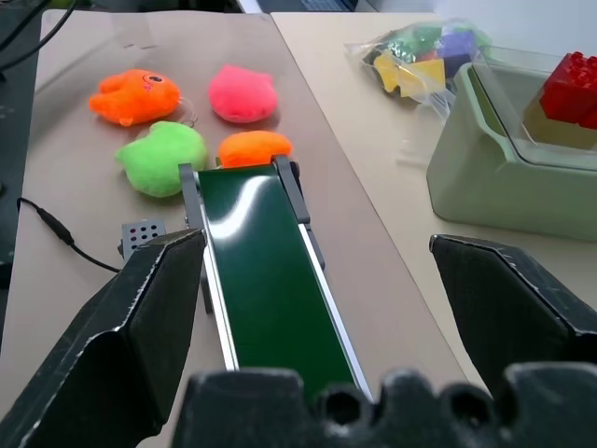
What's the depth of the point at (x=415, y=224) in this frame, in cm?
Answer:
45.3
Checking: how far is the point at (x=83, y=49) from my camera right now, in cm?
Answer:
56.0
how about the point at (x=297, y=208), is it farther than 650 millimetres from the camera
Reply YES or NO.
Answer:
NO
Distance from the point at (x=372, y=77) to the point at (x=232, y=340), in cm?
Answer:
52.2
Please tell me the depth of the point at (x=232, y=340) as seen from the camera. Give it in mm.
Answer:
272
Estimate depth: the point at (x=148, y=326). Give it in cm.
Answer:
6.2
